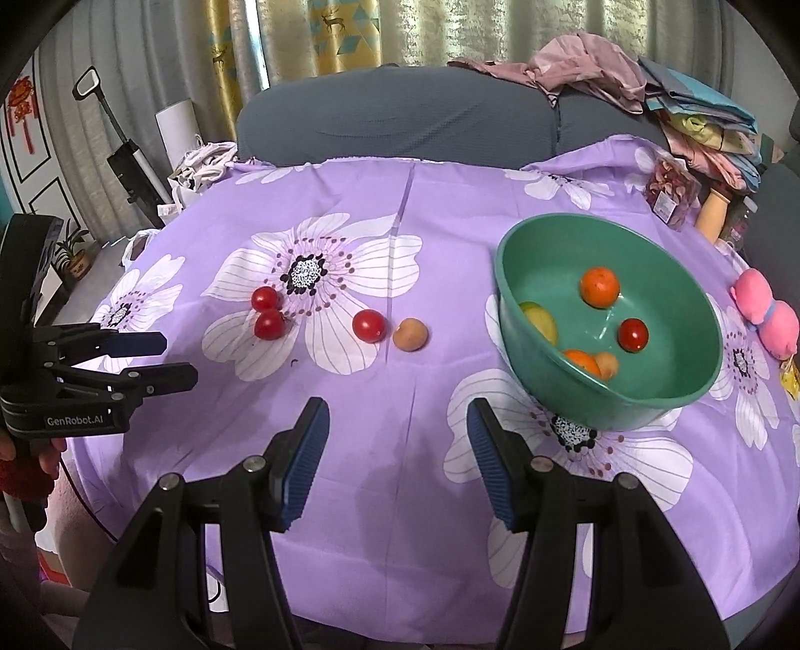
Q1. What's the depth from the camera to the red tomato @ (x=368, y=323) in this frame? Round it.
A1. around 25 cm

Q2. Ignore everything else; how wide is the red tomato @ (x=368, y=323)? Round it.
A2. around 3 cm

